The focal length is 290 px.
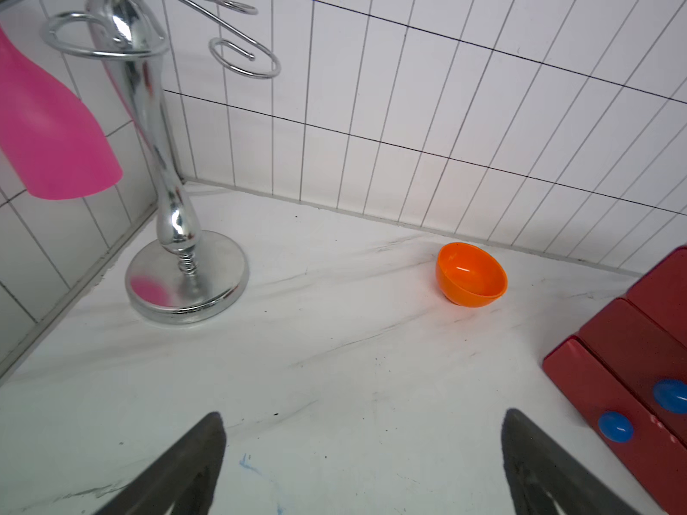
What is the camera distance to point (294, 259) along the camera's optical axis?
0.469m

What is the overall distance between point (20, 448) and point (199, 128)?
1.530ft

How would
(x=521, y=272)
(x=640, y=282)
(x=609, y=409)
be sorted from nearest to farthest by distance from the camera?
1. (x=640, y=282)
2. (x=609, y=409)
3. (x=521, y=272)

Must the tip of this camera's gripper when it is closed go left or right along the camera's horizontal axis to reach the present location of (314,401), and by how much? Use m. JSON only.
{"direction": "left", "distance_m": 0.034}

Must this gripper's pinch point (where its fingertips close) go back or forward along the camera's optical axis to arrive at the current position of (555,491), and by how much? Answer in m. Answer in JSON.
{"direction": "back", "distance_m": 0.028}

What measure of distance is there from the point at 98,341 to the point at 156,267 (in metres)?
0.104

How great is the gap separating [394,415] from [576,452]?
228 mm

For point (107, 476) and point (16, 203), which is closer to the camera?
point (107, 476)

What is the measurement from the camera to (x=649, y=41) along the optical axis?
0.396 m

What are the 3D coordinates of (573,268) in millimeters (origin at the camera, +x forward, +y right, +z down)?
(605, 490, 21)

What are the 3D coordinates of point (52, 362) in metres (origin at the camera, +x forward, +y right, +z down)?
(0.307, -0.303, 0.103)

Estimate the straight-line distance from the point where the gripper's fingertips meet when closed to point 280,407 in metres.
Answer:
0.256

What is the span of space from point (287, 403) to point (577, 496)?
0.993ft

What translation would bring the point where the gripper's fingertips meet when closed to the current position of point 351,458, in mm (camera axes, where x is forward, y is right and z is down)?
(203, 7, 144)

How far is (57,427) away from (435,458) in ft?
1.221

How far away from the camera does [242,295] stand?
1.334ft

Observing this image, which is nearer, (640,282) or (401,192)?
(640,282)

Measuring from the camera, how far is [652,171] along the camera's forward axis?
512 mm

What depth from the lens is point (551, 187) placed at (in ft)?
1.794

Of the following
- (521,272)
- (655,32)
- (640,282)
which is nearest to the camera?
(640,282)

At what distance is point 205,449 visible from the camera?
0.083 metres

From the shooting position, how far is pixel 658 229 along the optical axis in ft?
1.919

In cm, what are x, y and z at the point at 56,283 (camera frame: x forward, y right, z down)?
(37.5, -36.4, 3.1)

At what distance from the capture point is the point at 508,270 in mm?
555

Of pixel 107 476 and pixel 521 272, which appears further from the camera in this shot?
pixel 521 272

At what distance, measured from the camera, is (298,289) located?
1.412 feet

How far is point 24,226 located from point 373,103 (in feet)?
1.580
